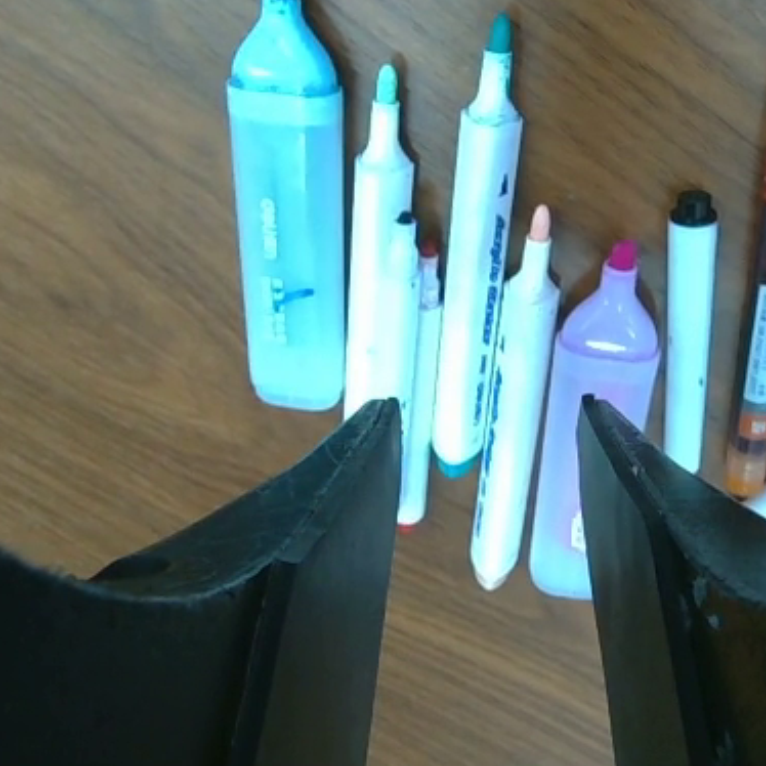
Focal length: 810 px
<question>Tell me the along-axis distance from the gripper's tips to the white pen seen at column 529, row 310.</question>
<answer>Still 3.4 centimetres.</answer>
